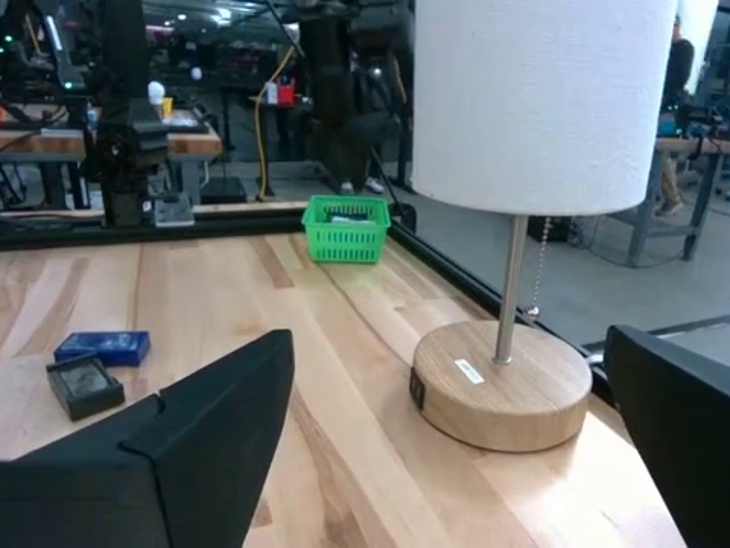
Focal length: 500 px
From where the picture was taken, the lamp at (542, 70) is about 25.0 cm away.
To be aimed dead at the lamp at (542, 70), I should move in my camera view up.
The blue box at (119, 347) lies ahead of the gripper tips, along the gripper axis, by 25.7 cm.
Compared with the jaws, the lamp at (542, 70) is off to the right.
